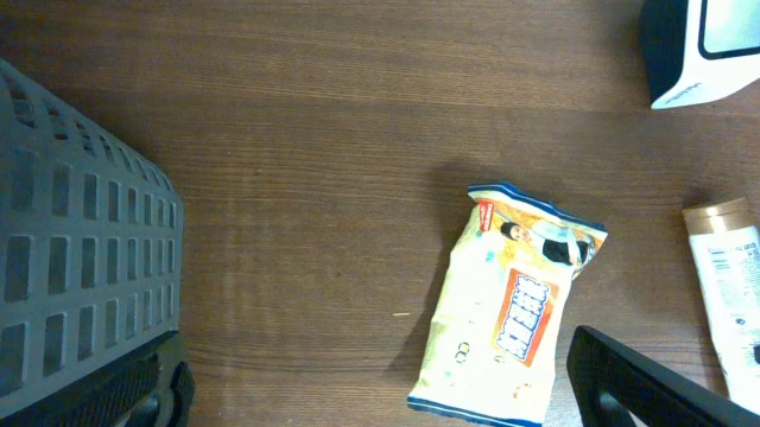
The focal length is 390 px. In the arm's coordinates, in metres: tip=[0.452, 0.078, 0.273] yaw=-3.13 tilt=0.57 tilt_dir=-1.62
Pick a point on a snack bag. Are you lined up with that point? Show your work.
Snack bag: pixel (526, 247)
Where the gripper would land: (368, 281)
Gap right in the image ≈ 0.138 m
Gap up in the image ≈ 0.033 m
Image right, in the arm's axes = (cos(yaw), sin(yaw)) = (cos(-3.13), sin(-3.13)) = (-1.000, -0.012)
Image up, in the arm's axes = (-sin(yaw), cos(yaw)) = (0.012, -1.000)
Move = gap right * image right + gap up * image up = 0.138 * (-1.000, -0.012) + 0.033 * (0.012, -1.000) = (-0.138, -0.035) m
Target = tip + move = (0.452, 0.078) + (-0.138, -0.035) = (0.314, 0.043) m
Distance to move = sqrt((-0.138)^2 + (-0.035)^2) = 0.142 m
Lined up (within 0.02 m)? 0.142 >= 0.02, so no
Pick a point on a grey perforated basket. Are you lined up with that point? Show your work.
Grey perforated basket: pixel (90, 203)
Where the gripper would land: (368, 281)
Gap right in the image ≈ -0.149 m
Gap up in the image ≈ 0.049 m
Image right, in the arm's axes = (cos(yaw), sin(yaw)) = (cos(-3.13), sin(-3.13)) = (-1.000, -0.012)
Image up, in the arm's axes = (-sin(yaw), cos(yaw)) = (0.012, -1.000)
Move = gap right * image right + gap up * image up = -0.149 * (-1.000, -0.012) + 0.049 * (0.012, -1.000) = (0.150, -0.047) m
Target = tip + move = (0.452, 0.078) + (0.150, -0.047) = (0.602, 0.031) m
Distance to move = sqrt(0.150^2 + (-0.047)^2) = 0.157 m
Lined up (within 0.02 m)? 0.157 >= 0.02, so no
